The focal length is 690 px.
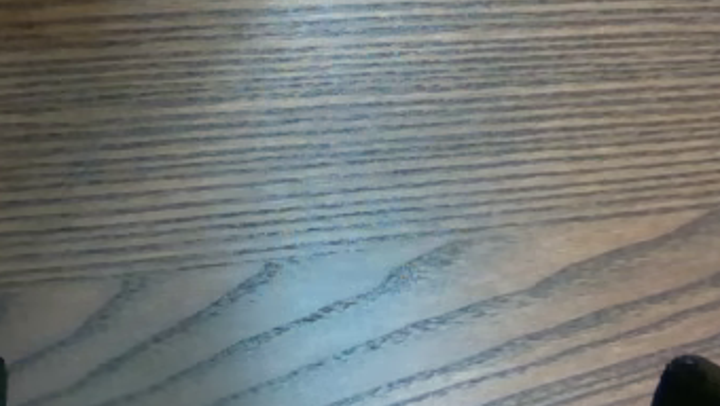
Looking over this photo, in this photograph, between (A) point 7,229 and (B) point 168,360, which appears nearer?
(A) point 7,229

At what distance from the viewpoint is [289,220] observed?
0.165 meters

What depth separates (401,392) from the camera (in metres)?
0.193

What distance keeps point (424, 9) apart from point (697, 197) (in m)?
0.094

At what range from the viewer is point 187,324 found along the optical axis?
0.560 feet

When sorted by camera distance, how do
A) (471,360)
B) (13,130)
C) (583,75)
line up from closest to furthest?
(13,130) → (583,75) → (471,360)

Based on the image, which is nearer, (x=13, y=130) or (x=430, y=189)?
(x=13, y=130)

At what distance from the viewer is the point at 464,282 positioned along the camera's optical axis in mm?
183

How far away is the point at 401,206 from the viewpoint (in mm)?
170

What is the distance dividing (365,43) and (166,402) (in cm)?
10.4

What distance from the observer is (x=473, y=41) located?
157 mm

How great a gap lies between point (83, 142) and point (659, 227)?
0.486ft

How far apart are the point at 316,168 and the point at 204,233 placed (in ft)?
0.100

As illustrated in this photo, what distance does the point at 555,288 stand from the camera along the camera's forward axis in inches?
7.47

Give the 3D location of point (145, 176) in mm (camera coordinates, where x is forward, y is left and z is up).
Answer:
(153, 48, 6)

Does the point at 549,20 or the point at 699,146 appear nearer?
the point at 549,20

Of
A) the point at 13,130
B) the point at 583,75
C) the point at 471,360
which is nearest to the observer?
the point at 13,130

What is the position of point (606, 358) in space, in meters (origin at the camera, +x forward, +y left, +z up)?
(0.203, -0.070, -0.044)

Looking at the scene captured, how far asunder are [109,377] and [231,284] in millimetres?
39

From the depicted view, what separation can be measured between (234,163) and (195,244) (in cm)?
2.2

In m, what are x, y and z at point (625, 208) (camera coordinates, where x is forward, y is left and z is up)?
(0.184, -0.070, -0.001)

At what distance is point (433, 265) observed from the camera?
0.179m

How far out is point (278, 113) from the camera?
0.505ft
